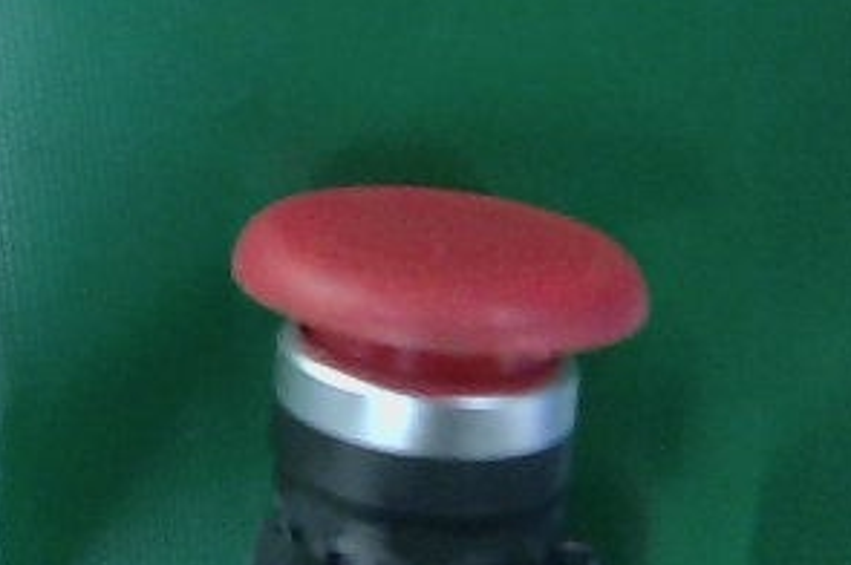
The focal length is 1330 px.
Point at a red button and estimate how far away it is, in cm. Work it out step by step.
Pixel: (448, 292)
Edge pixels: (246, 289), (644, 289)
Apparent span = 644 - 246 = 398 px
True span ≈ 4.0 cm
Depth = focal length × true span / apparent span = 1330 × 4.0 / 398 = 13.4 cm
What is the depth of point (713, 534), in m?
0.15
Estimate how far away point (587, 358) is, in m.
0.15
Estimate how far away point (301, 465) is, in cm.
13.6
